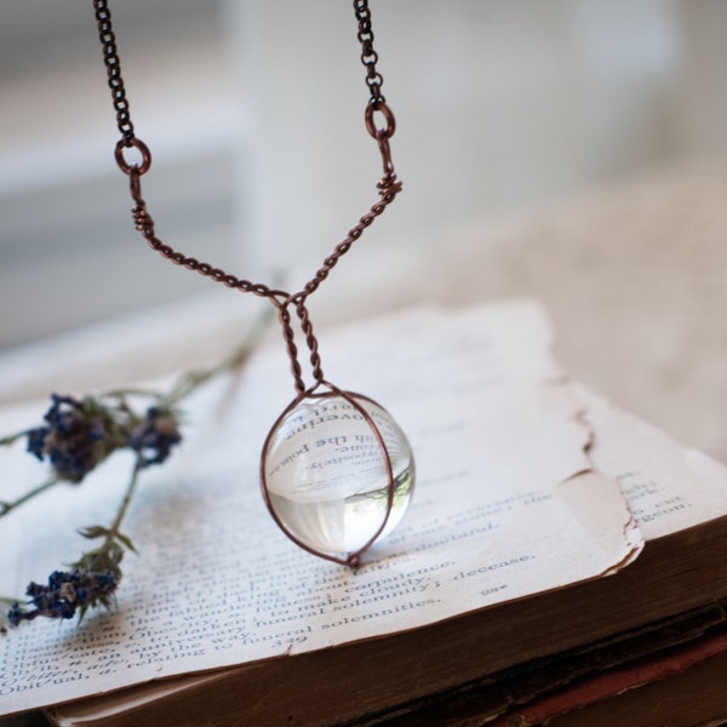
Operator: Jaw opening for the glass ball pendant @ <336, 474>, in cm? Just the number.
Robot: 2.0
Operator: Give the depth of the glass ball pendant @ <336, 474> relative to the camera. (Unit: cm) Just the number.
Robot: 19.0
